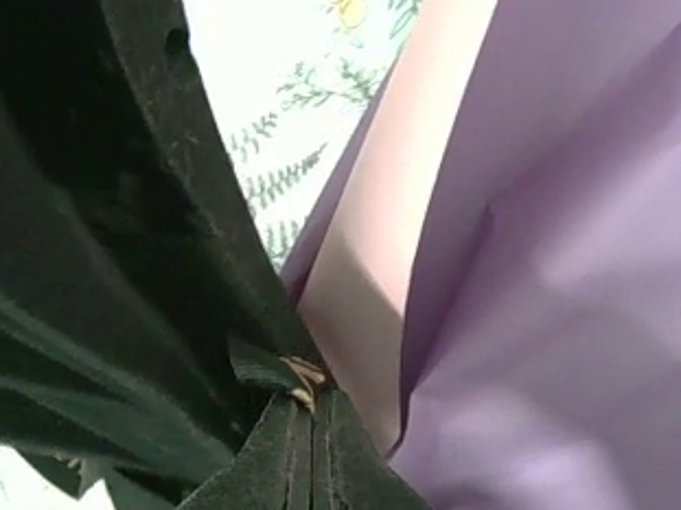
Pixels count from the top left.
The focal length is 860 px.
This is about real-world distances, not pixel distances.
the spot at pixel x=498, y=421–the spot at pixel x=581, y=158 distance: 2.1 in
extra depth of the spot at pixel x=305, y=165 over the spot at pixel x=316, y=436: 5.6 in
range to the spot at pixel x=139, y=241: 5.7 in
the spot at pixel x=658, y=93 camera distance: 6.3 in
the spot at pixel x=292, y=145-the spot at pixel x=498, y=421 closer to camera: the spot at pixel x=498, y=421
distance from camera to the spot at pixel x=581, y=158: 6.6 in
